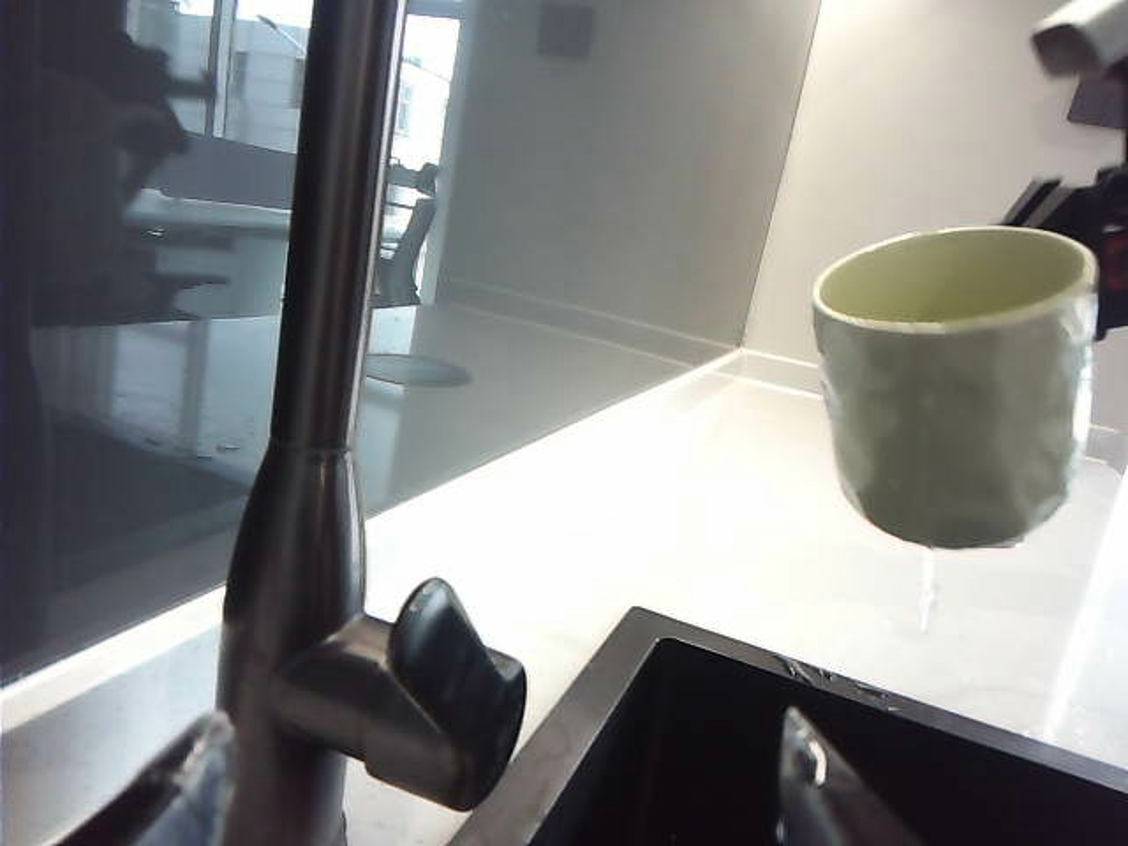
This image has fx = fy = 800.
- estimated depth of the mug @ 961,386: 26 cm
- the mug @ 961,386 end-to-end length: 12 cm
